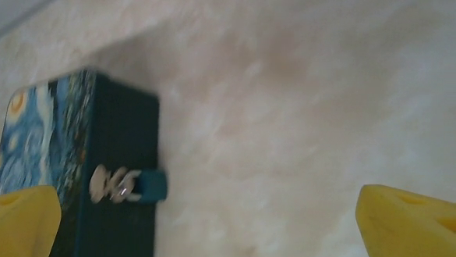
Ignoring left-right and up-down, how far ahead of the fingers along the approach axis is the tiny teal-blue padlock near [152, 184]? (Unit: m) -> 0.116 m.
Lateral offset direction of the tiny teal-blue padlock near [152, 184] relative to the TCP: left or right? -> Left.
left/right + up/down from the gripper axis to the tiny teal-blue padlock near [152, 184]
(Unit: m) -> Left by 0.043 m, down by 0.105 m.
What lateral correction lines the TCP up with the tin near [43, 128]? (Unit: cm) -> Left by 13.2 cm.
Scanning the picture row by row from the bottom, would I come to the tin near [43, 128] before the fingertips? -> No.
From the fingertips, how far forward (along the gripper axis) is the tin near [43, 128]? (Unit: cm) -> 13.8 cm.
